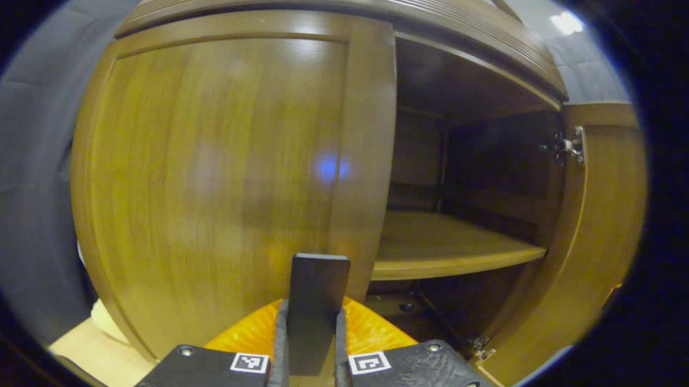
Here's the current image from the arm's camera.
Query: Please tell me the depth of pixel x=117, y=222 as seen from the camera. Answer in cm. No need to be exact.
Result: I'd estimate 10 cm.
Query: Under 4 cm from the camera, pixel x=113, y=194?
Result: No.
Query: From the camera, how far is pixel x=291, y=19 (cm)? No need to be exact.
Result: The camera is 11 cm from pixel x=291, y=19.
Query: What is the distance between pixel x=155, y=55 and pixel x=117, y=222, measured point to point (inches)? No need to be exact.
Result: The distance is about 6 in.
